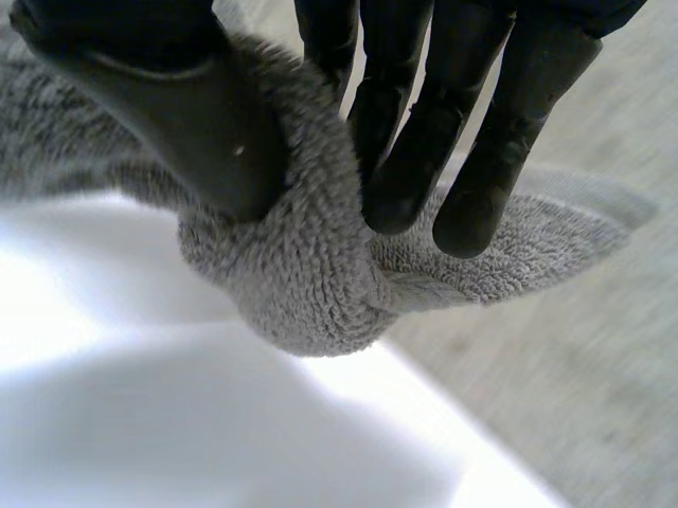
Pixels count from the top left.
Q: I want to know how far the spot at [534, 354] is from the camera.
(a) 54.9 centimetres
(b) 119.9 centimetres
(c) 25.1 centimetres
(d) 11.5 centimetres
A: (a) 54.9 centimetres
Q: Which of these two is further from the camera: the spot at [513, 377], the spot at [285, 41]?
(a) the spot at [513, 377]
(b) the spot at [285, 41]
A: (b) the spot at [285, 41]
Q: How far away does the spot at [567, 142] sit from the point where this was shot?
(a) 27.5 centimetres
(b) 107.2 centimetres
(c) 54.3 centimetres
A: (c) 54.3 centimetres
Q: Give the 3D distance separating the spot at [567, 142] and the spot at [534, 354].
(a) 56.1 centimetres
(b) 28.2 centimetres
(c) 111.7 centimetres
(d) 222.4 centimetres
A: (b) 28.2 centimetres
Q: Estimate how far the spot at [658, 452] lies from the spot at [513, 377] in the physical scene.
(a) 40.0 centimetres
(b) 25.9 centimetres
(c) 16.8 centimetres
(d) 61.6 centimetres
A: (c) 16.8 centimetres
